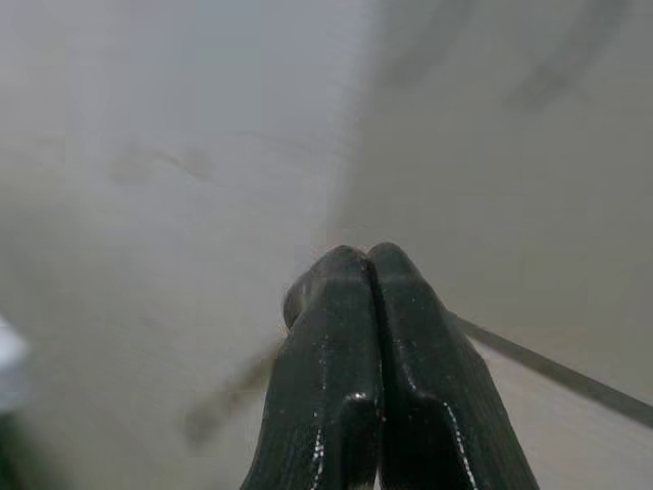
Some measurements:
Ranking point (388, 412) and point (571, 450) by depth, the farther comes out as point (571, 450).
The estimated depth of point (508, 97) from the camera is 0.19 m.
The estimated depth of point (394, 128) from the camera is 0.23 m.
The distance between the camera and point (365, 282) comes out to 0.08 m.
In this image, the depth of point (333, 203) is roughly 0.26 m.
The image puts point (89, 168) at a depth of 0.43 m.
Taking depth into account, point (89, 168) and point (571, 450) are 0.47 m apart.
